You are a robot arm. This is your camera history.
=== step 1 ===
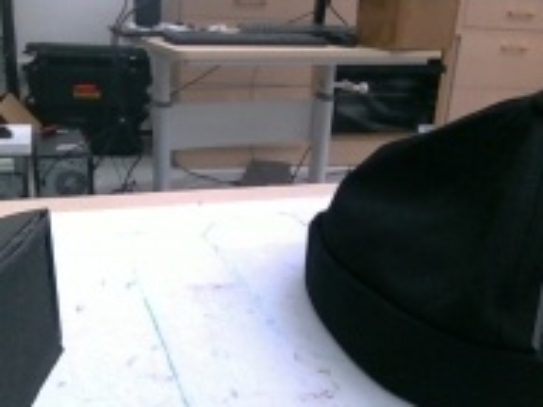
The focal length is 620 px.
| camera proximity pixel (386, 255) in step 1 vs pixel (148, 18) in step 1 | pixel (386, 255) in step 1 |
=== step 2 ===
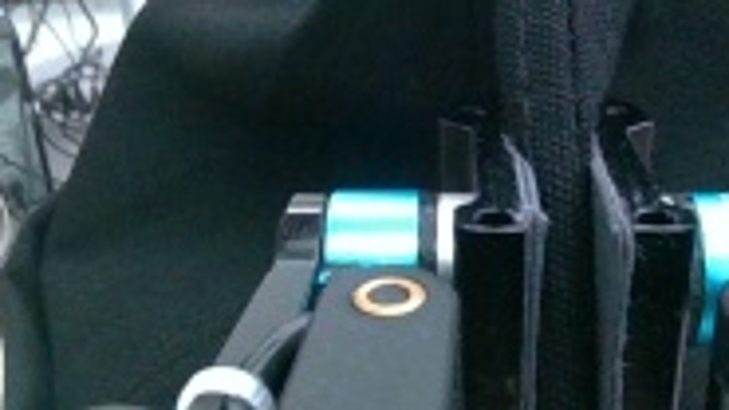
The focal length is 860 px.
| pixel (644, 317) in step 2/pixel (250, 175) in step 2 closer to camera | pixel (644, 317) in step 2 |
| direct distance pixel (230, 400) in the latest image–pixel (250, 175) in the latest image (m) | 0.10 |
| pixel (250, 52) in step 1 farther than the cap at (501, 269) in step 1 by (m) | 1.25 |
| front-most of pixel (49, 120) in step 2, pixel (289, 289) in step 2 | pixel (289, 289) in step 2 |
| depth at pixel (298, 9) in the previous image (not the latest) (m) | 2.69 |
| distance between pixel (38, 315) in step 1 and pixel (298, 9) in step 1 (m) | 2.74 |
